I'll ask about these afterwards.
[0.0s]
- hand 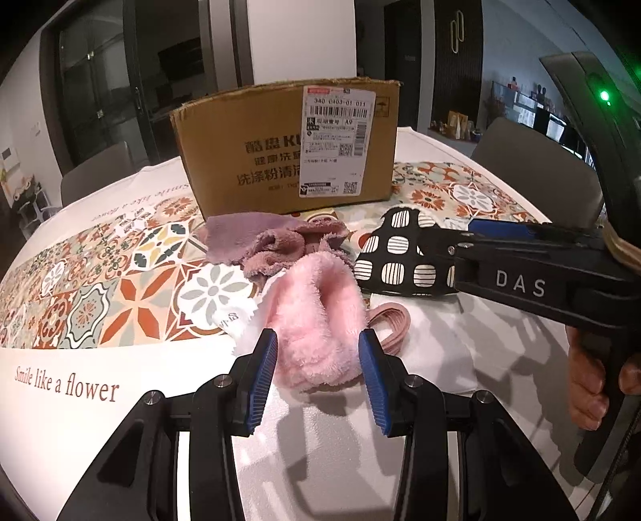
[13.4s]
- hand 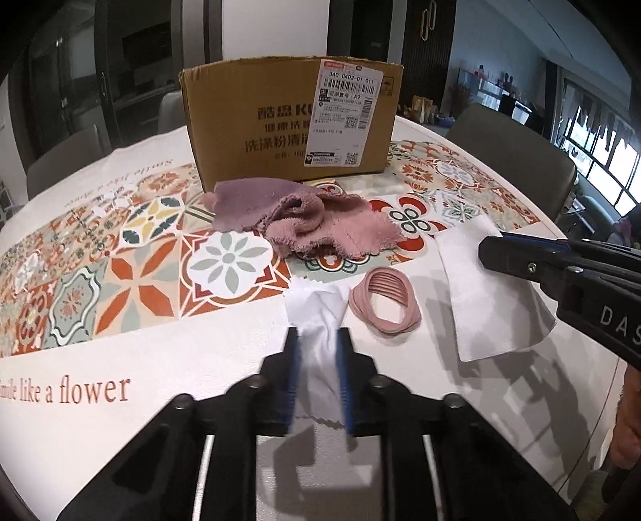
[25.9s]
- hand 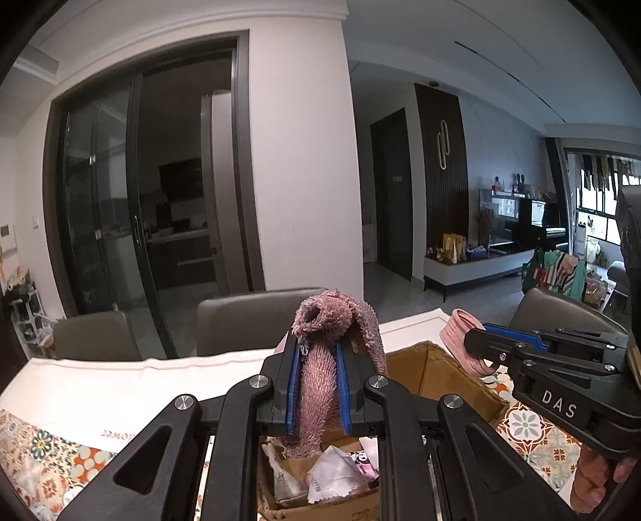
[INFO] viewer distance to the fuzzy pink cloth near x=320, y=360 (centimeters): 10.4
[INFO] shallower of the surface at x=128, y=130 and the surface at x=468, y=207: surface at x=128, y=130
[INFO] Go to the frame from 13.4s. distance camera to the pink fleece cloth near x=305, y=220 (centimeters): 19.9
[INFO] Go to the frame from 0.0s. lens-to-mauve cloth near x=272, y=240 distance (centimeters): 19.8
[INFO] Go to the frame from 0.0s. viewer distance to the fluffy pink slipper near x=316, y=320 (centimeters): 11.6
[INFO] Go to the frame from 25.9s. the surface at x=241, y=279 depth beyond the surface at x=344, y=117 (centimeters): 24.3
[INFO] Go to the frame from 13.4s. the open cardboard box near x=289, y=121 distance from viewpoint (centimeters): 21.0
